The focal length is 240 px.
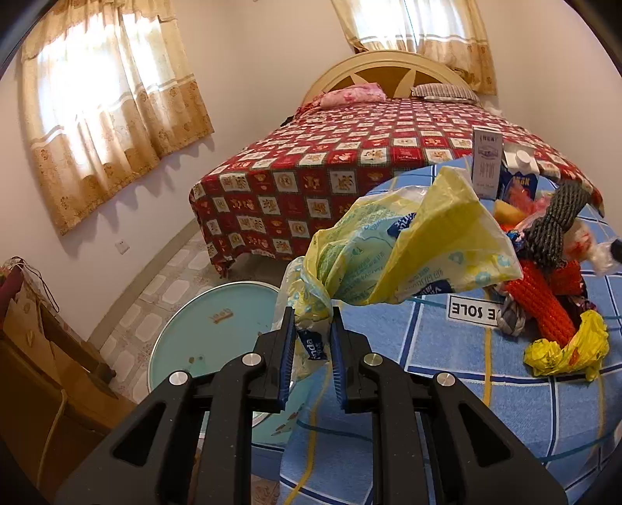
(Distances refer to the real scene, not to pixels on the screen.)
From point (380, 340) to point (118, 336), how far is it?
1628 millimetres

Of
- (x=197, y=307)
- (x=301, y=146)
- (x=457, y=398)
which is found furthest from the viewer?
(x=301, y=146)

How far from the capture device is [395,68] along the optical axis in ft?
5.63

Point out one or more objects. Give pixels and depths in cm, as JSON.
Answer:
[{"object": "pale green bin", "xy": [187, 342], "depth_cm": 31.8}, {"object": "blue checked tablecloth", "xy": [447, 350], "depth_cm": 17.3}, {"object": "yellow tissue-pack wrapper", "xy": [408, 249], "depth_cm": 7.1}]

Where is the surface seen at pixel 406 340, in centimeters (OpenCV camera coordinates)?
(8.4, 7.5, 19.1)

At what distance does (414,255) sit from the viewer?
7.1 cm

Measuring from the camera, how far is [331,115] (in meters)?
1.49

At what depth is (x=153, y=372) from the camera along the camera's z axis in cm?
23.6

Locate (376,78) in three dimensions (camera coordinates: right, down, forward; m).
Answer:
(0.653, -1.775, 1.851)

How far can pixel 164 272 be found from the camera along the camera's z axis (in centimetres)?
151.6

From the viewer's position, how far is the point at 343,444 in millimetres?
172

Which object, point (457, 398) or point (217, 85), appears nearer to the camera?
point (457, 398)

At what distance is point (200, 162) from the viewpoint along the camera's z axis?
183.5cm

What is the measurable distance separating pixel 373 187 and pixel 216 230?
28.64 inches

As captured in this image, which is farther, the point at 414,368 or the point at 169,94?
the point at 169,94

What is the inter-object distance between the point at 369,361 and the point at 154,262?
185.0cm

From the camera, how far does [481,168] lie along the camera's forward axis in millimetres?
318
